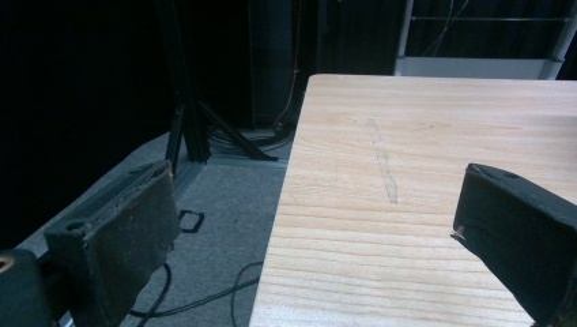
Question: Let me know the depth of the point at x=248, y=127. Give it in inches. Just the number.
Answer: 54.3

